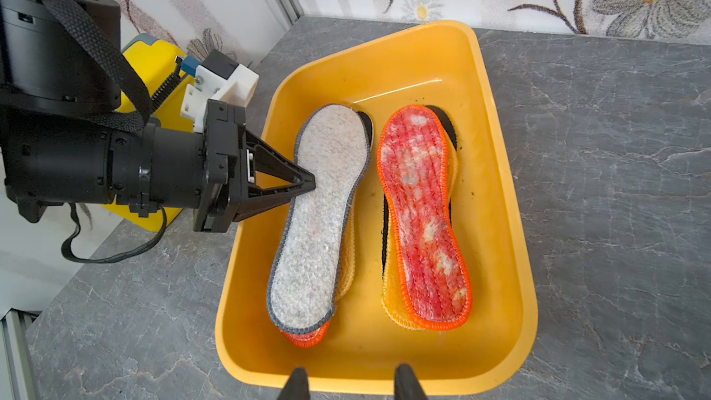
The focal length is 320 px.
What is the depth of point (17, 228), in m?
0.488
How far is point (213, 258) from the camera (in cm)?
41.1
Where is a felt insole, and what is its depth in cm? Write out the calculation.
Position in the image: (334, 136)
Edge pixels: (296, 334), (341, 105)
Size in the image = sqrt((341 - 296)^2 + (334 - 105)^2) = 233 px
Physical size: about 24.1 cm
Depth = focal length * physical size / size in the image = 320 * 24.1 / 233 = 33.1 cm
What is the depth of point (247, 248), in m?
0.306
